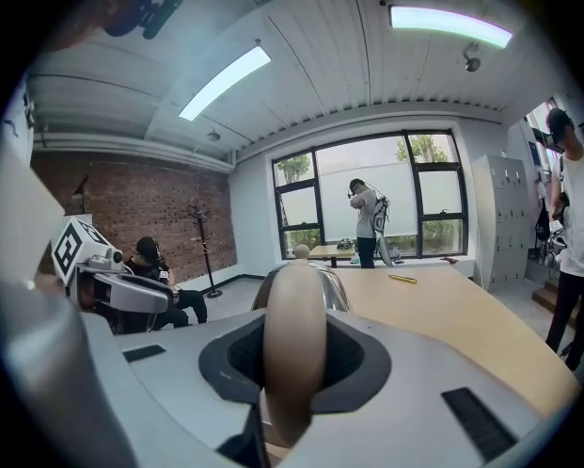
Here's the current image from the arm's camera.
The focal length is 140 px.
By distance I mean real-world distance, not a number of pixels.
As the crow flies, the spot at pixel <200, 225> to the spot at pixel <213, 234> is 562 millimeters.
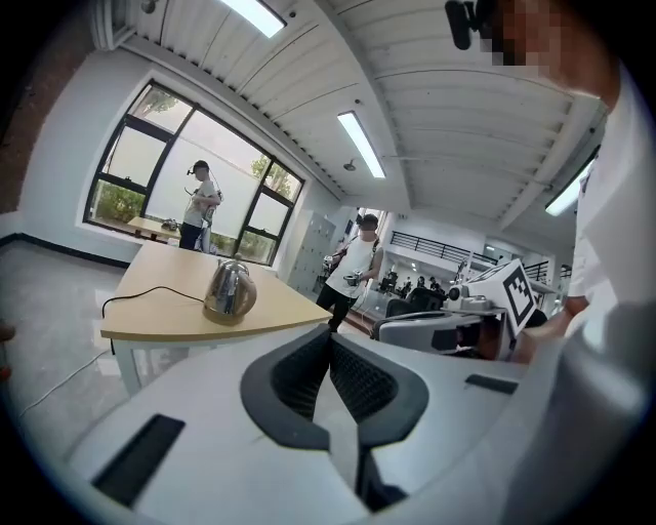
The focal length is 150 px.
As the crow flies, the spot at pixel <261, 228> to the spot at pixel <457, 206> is 3983 millimeters.
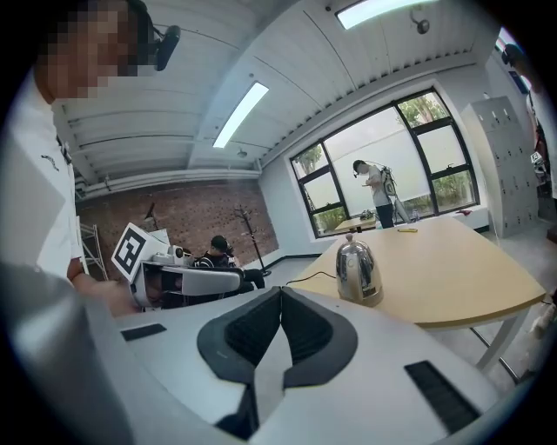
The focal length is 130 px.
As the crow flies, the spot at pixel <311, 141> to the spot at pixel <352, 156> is 945 millimeters.
